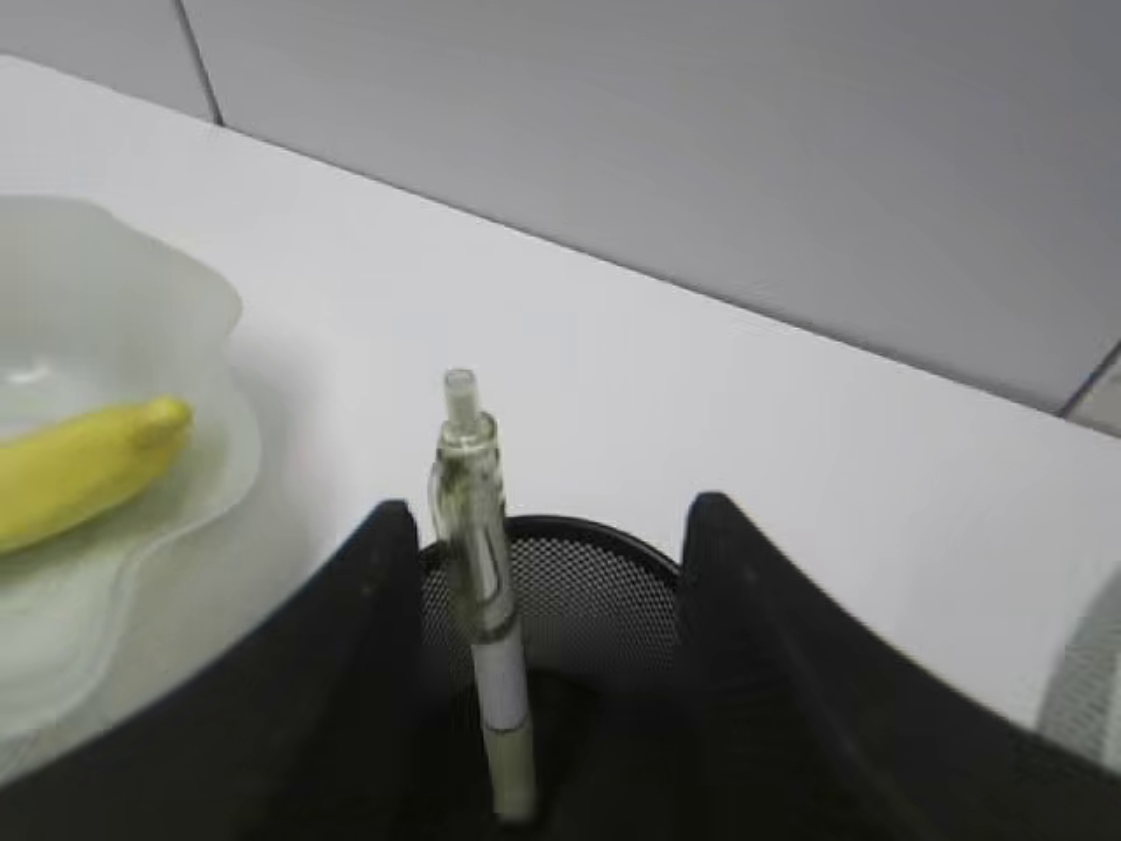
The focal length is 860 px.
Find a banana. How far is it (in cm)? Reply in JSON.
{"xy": [67, 472], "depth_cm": 24.5}
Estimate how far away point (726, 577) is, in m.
0.098
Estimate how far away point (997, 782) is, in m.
0.061
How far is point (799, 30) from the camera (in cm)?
25.6
